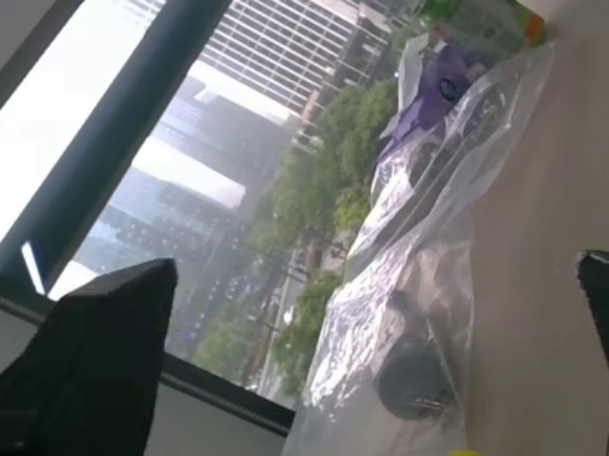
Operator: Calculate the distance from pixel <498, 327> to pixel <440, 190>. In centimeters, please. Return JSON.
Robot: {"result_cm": 15.4}
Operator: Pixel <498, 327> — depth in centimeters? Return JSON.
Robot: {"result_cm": 32.4}
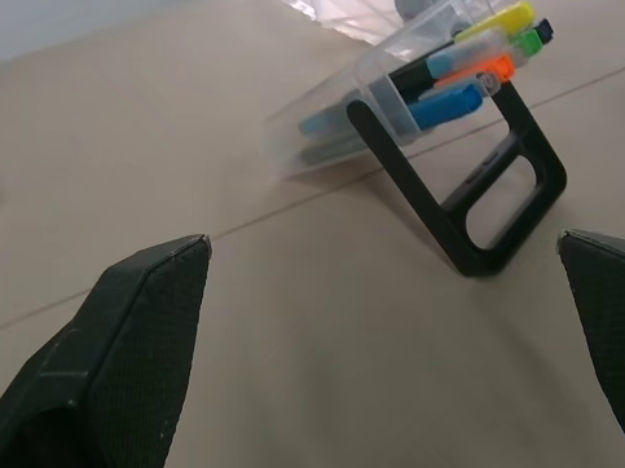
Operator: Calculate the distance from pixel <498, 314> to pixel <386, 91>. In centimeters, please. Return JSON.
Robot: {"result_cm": 9.9}
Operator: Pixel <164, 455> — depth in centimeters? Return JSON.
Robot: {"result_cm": 7.7}
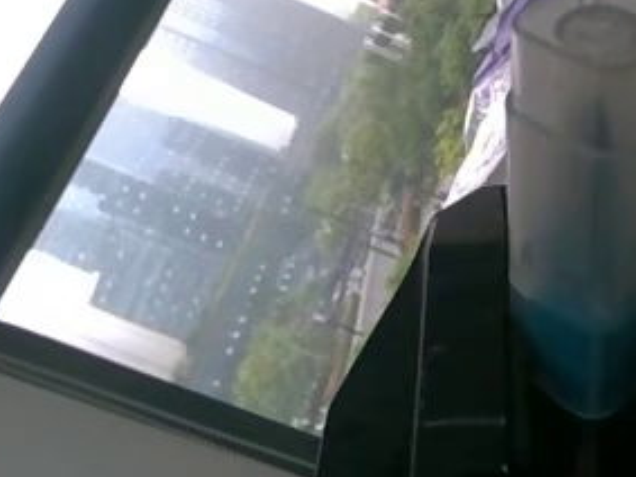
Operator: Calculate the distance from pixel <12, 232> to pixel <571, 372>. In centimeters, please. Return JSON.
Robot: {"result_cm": 83.9}
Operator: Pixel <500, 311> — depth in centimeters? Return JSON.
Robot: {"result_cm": 6.8}
